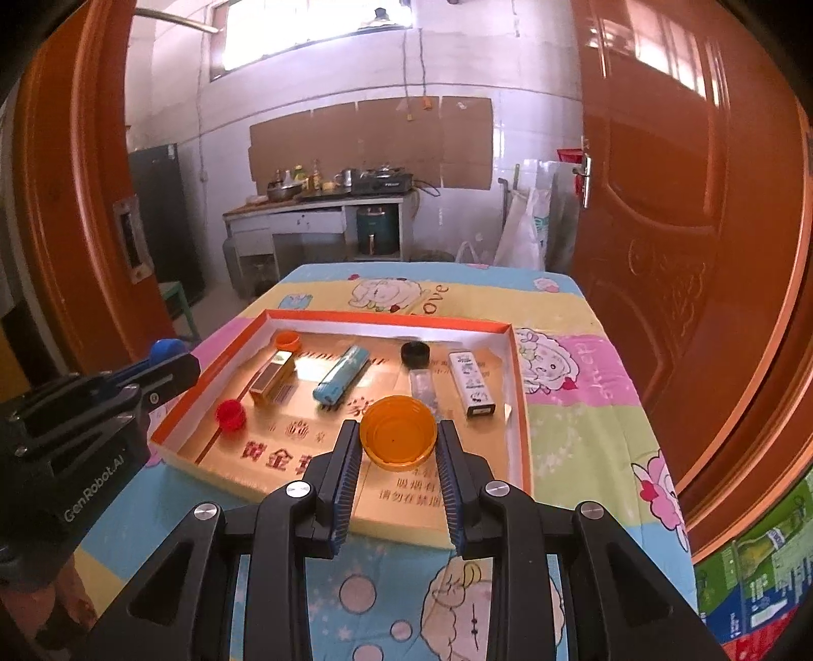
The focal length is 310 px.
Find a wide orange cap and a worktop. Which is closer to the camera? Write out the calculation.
Wide orange cap: at (399, 432), depth ≈ 11.9 cm
Worktop: at (585, 438), depth ≈ 23.0 cm
Depths: 11.9 < 23.0
Closer: wide orange cap
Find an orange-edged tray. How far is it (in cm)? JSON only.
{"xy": [521, 402], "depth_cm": 23.3}
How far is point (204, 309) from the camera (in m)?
2.210
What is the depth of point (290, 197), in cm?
169.5
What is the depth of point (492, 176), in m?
1.799
